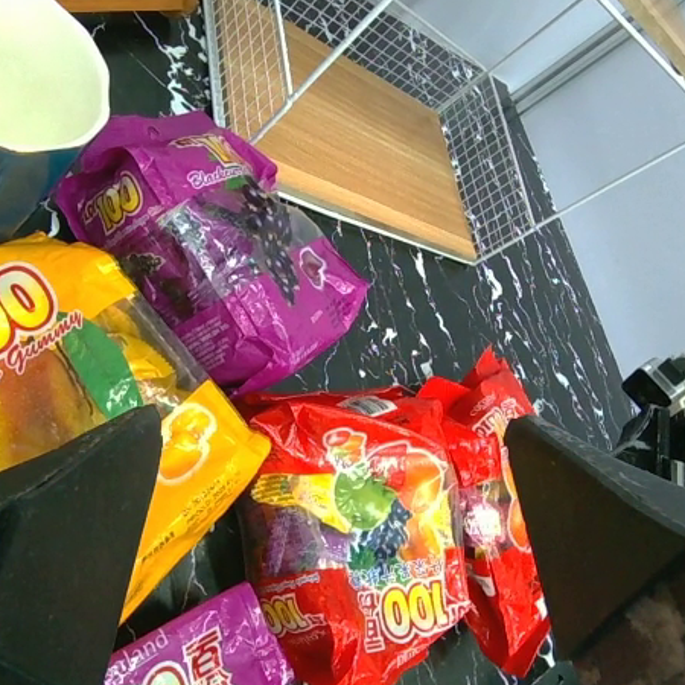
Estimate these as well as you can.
<question>To find the orange-yellow bag at (9, 347) in a copy of this photo flipped top-to-bottom, should you look on the right or left?</question>
<answer>left</answer>
<question>Which half of the picture would contain the part of the purple candy bag at (215, 655), right or left, after a flip that keeps the top and bottom edges where they are?</question>
<answer>right</answer>
<question>Someone directly in front of the camera, looking back at it, wants to face the orange-yellow bag at (9, 347). Should they turn right or left?</question>
<answer>right</answer>
